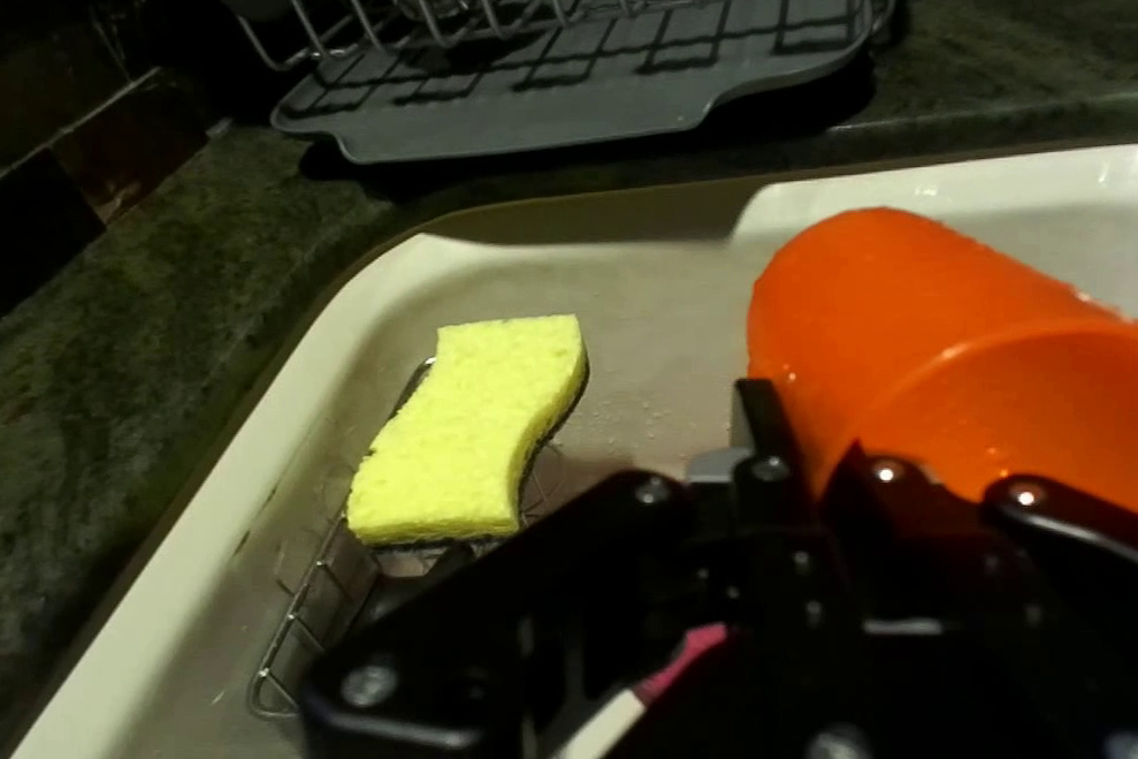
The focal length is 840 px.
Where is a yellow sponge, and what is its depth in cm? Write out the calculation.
Position in the image: (478, 426)
Edges: (395, 577), (538, 317)
Apparent span = sqrt((538 - 395)^2 + (577 - 317)^2) = 297 px
Physical span: about 12.8 cm
Depth = focal length * physical span / apparent span = 840 * 12.8 / 297 = 36.2 cm
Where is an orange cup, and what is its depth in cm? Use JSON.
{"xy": [904, 310], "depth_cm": 15.0}
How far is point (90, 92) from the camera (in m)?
0.44
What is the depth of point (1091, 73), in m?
0.37
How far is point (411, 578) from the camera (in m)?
0.33
